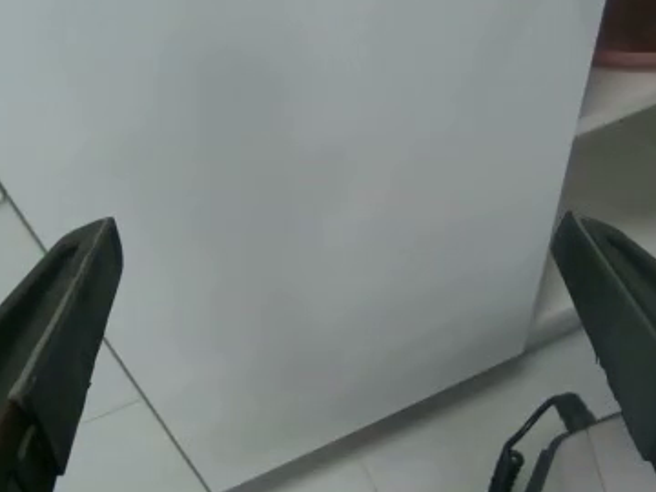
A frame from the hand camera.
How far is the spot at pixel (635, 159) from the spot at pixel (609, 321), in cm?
about 84.2 cm

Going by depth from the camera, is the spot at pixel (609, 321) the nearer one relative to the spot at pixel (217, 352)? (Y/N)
Y

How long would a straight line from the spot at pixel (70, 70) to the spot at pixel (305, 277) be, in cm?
about 22.4 cm

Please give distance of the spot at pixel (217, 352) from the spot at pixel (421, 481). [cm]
about 37.7 cm

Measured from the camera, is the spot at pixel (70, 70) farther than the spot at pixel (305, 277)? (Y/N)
N

